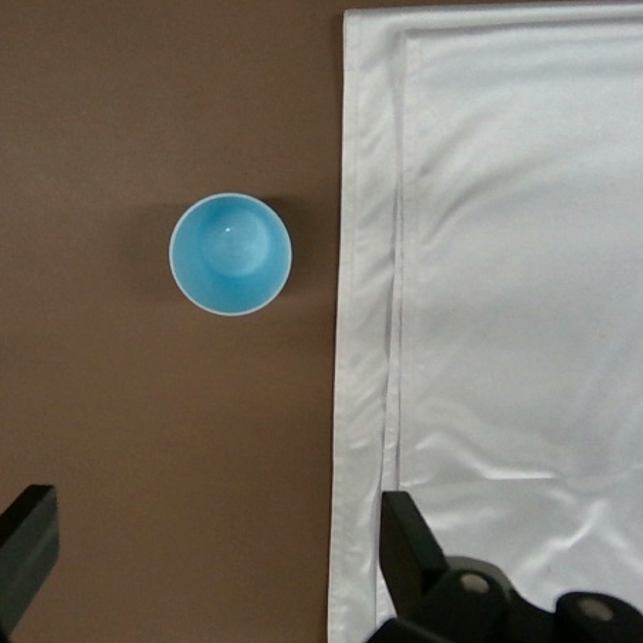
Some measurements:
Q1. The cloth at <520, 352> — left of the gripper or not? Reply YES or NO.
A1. NO.

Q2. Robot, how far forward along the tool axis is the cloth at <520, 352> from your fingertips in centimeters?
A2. 27.6 cm.

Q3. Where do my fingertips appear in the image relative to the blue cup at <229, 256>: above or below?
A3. Below.

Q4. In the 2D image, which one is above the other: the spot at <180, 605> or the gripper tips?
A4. The gripper tips.

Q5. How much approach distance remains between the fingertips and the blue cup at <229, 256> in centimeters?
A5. 26.9 cm.

